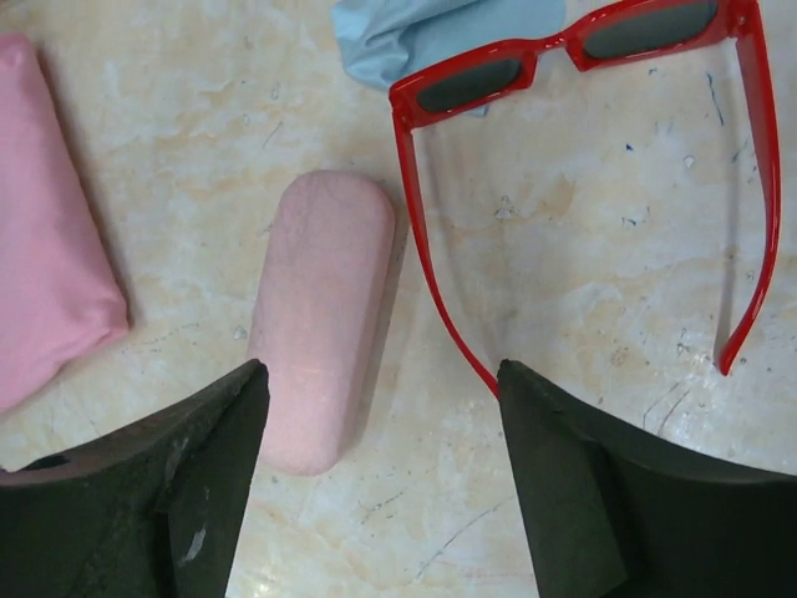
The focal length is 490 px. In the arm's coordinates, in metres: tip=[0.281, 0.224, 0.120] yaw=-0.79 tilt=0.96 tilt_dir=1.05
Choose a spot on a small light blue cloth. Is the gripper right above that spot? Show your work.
Small light blue cloth: pixel (389, 37)
Where the gripper would land: (462, 350)
Error right in the picture ≈ -0.032 m
Error up in the picture ≈ 0.157 m
Picture right, in the arm's axes = (cos(yaw), sin(yaw)) = (cos(-0.79), sin(-0.79)) = (0.704, -0.710)
Picture up, in the arm's axes = (-sin(yaw), cos(yaw)) = (0.710, 0.704)
Move = error right · picture right + error up · picture up = -0.032 · (0.704, -0.710) + 0.157 · (0.710, 0.704) = (0.089, 0.133) m
New position = tip + move = (0.281, 0.224) + (0.089, 0.133) = (0.370, 0.357) m
Length of the move = √(0.089² + 0.133²) = 0.160 m
Lined up (within 0.02 m)? 0.160 ≥ 0.02, so no
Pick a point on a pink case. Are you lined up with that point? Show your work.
Pink case: pixel (325, 270)
Where the gripper would land: (462, 350)
Error right in the picture ≈ -0.060 m
Error up in the picture ≈ 0.039 m
Picture right, in the arm's axes = (cos(yaw), sin(yaw)) = (cos(-0.79), sin(-0.79)) = (0.704, -0.710)
Picture up, in the arm's axes = (-sin(yaw), cos(yaw)) = (0.710, 0.704)
Move = error right · picture right + error up · picture up = -0.060 · (0.704, -0.710) + 0.039 · (0.710, 0.704) = (-0.015, 0.070) m
New position = tip + move = (0.281, 0.224) + (-0.015, 0.070) = (0.266, 0.294) m
Length of the move = √((-0.015)² + 0.070²) = 0.072 m
Lined up (within 0.02 m)? 0.072 ≥ 0.02, so no
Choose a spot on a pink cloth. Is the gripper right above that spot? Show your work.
Pink cloth: pixel (62, 302)
Where the gripper would land: (462, 350)
Error right in the picture ≈ -0.258 m
Error up in the picture ≈ 0.024 m
Picture right, in the arm's axes = (cos(yaw), sin(yaw)) = (cos(-0.79), sin(-0.79)) = (0.704, -0.710)
Picture up, in the arm's axes = (-sin(yaw), cos(yaw)) = (0.710, 0.704)
Move = error right · picture right + error up · picture up = -0.258 · (0.704, -0.710) + 0.024 · (0.710, 0.704) = (-0.165, 0.200) m
New position = tip + move = (0.281, 0.224) + (-0.165, 0.200) = (0.116, 0.424) m
Length of the move = √((-0.165)² + 0.200²) = 0.259 m
Lined up (within 0.02 m)? 0.259 ≥ 0.02, so no
